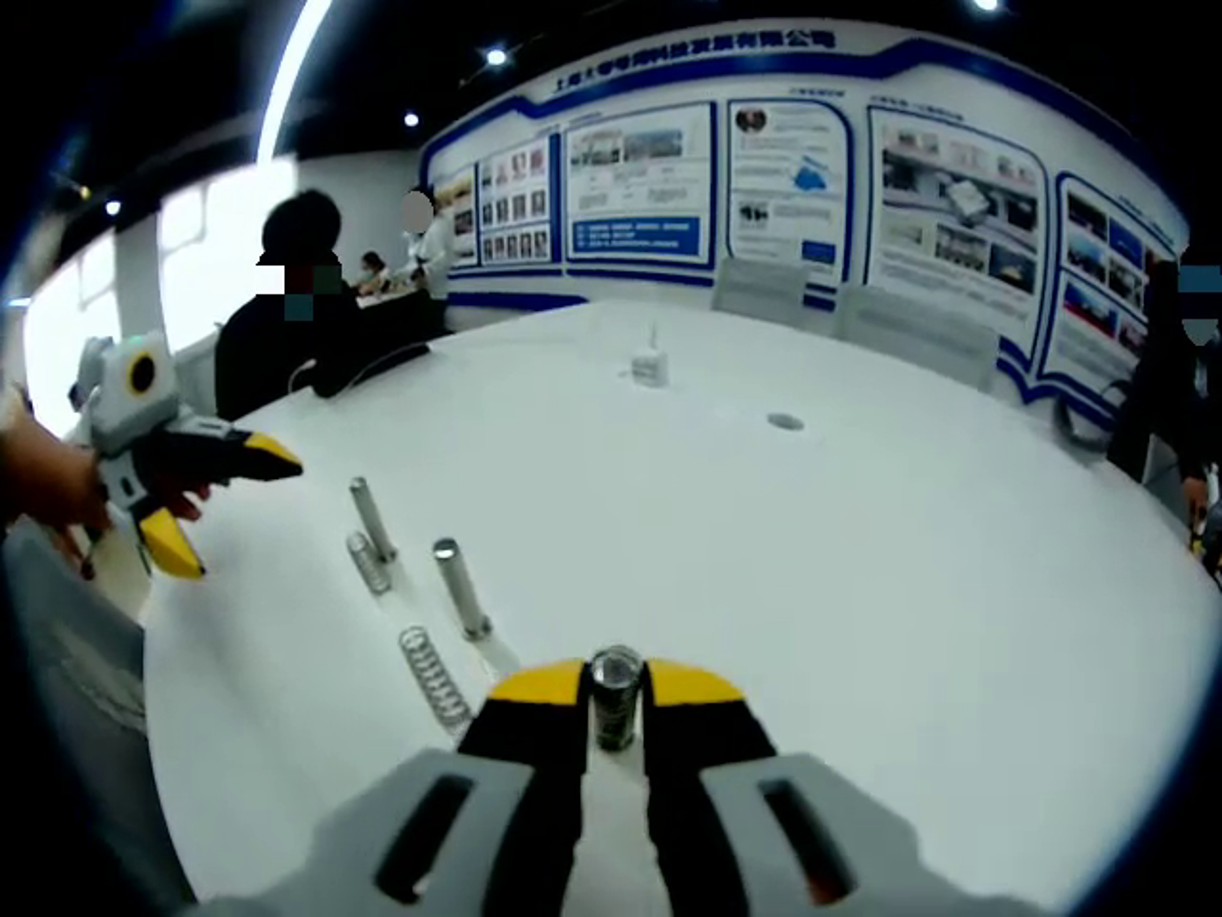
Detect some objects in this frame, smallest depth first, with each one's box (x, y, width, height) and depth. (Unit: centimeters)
metal spring: [399, 627, 75, 107]; 14.0 cm
white device with antenna: [632, 321, 36, 67]; 45.4 cm
gray chair: [834, 285, 165, 107]; 68.5 cm
blue white poster: [727, 99, 125, 188]; 145.6 cm
gray chair: [712, 258, 98, 69]; 173.8 cm
blue white poster: [565, 103, 147, 163]; 205.2 cm
blue white poster: [479, 138, 75, 128]; 271.7 cm
blue white poster: [433, 166, 44, 101]; 308.9 cm

